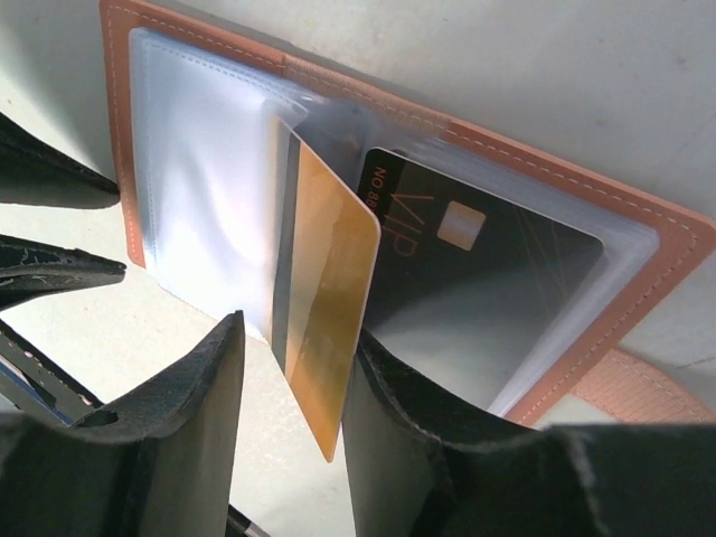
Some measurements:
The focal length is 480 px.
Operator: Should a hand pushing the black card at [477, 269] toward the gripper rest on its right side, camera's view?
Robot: yes
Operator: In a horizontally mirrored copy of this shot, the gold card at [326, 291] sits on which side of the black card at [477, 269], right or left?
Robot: right
